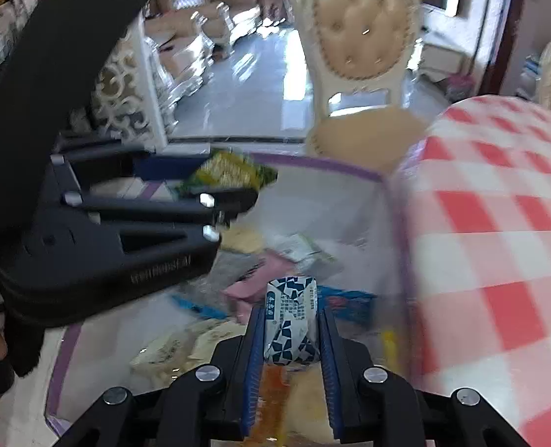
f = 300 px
| estimated depth of pixel (133, 201) | 11.5 cm |
| distance camera to the small blue-and-white wrapped snack at pixel (290, 327) | 11.3 cm |
| less depth (the bin at pixel (328, 166) vs pixel (40, 296)) | pixel (40, 296) |
| pixel (151, 353) depth from viewpoint | 27.4 cm |
| pixel (41, 233) range from camera | 7.7 cm |
